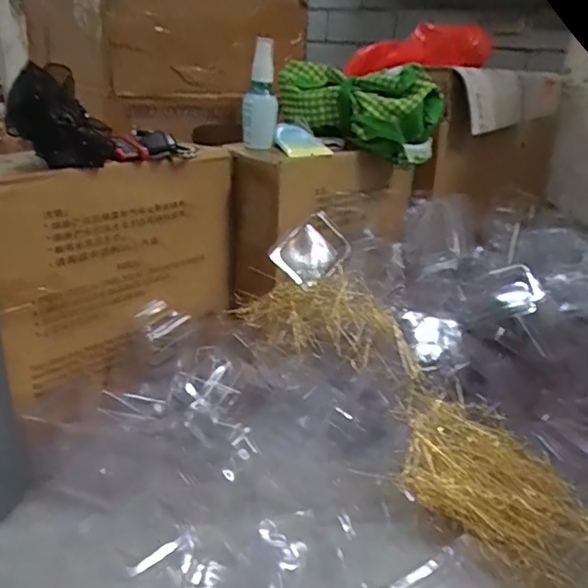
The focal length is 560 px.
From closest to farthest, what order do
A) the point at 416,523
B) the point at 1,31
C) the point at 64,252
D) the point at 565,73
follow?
the point at 416,523, the point at 64,252, the point at 565,73, the point at 1,31

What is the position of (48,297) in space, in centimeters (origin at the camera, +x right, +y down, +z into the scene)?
(-23.6, 0.4, 53.4)

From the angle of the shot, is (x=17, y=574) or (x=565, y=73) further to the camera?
(x=565, y=73)

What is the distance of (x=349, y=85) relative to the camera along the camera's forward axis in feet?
2.297

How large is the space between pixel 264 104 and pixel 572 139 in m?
0.620

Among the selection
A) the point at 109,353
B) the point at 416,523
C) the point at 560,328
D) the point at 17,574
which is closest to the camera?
the point at 17,574

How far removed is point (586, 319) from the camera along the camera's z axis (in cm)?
68.1

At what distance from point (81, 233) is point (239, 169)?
0.195m

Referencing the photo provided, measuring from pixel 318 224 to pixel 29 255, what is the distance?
328 mm

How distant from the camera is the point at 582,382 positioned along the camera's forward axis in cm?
66.8

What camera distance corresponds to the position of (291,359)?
589 millimetres

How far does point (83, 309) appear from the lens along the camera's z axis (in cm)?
56.7

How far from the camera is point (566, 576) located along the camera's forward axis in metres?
0.444

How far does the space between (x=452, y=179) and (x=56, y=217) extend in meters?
0.554

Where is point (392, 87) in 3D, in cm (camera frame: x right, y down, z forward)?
(12.2, -25.6, 68.8)

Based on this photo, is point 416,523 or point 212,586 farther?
point 416,523

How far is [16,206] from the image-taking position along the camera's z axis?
47.6cm

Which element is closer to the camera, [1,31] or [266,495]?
[266,495]

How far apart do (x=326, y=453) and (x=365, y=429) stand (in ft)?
0.187

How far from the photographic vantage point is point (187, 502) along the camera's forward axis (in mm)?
502

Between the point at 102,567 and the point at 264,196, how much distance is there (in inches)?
15.92

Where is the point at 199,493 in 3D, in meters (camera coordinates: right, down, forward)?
(-0.086, 0.182, 0.507)
